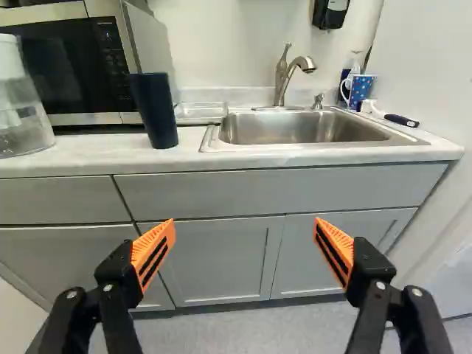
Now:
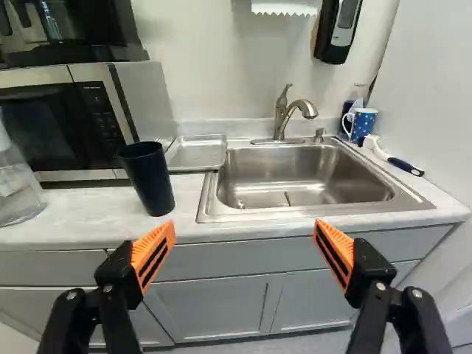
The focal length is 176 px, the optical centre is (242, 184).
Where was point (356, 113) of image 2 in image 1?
[354, 77]
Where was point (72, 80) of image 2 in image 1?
[87, 15]
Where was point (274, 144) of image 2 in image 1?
[274, 110]
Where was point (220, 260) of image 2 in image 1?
[222, 195]
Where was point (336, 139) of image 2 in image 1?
[335, 107]
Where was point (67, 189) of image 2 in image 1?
[74, 135]
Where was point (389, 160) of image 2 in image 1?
[385, 117]
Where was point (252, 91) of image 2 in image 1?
[253, 59]
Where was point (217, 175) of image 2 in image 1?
[218, 127]
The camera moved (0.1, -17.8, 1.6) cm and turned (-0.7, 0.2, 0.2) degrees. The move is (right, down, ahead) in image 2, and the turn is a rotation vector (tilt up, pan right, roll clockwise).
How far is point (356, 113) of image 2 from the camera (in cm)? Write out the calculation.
In image 1: (354, 77)
Lens distortion: small
With the camera's turn undone = (354, 77) rotated by (0.7, -0.2, -0.2) degrees = (354, 74)
Shift in y = 74 - 113 = -39 px
Pixels from centre = 74 - 184 = -110 px
Depth = (focal length · move down - pixels from centre · move ahead) / shift = (176 · (-17.8) - (-110) · 1.6) / (-39) = (-3132.8 - (-176)) / (-39) = -2956.8 / (-39) = 75.8 cm
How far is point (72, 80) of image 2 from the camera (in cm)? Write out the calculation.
In image 1: (87, 15)
Lens distortion: too large to triangulate
Depth by eye ≈ 37.3 cm
